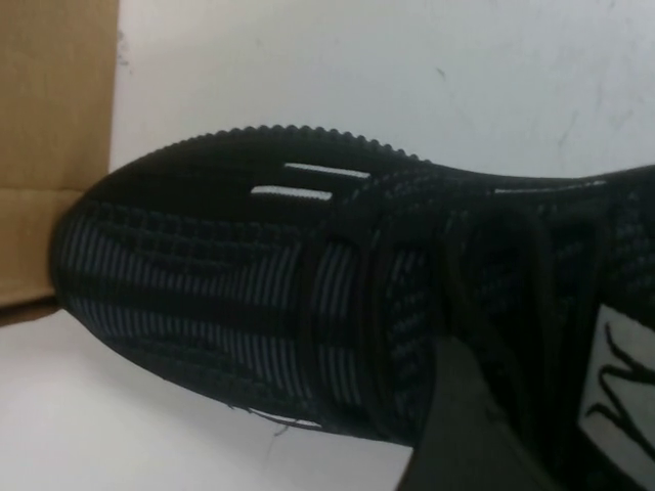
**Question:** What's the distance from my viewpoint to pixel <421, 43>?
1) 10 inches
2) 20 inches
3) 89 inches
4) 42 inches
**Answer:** 1)

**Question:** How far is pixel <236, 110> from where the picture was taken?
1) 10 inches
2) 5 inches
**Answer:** 1)

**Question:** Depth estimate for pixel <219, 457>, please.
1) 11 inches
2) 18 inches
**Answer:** 1)

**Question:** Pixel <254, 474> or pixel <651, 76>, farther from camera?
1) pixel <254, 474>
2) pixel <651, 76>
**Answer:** 1)

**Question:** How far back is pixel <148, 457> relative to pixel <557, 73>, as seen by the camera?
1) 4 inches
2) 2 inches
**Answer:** 2)

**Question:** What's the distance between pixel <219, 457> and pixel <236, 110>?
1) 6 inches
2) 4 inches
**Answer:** 1)

